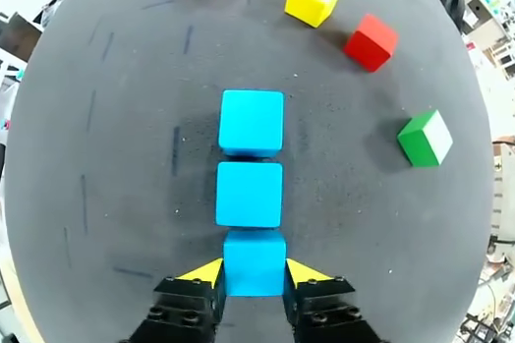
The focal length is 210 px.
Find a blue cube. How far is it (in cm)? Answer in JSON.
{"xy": [252, 114], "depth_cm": 9.5}
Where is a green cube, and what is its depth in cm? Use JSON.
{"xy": [425, 139], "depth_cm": 10.0}
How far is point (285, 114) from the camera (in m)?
0.13
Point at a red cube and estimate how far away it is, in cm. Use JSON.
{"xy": [372, 43], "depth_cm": 10.0}
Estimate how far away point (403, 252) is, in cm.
12.7
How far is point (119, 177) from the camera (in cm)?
12.3
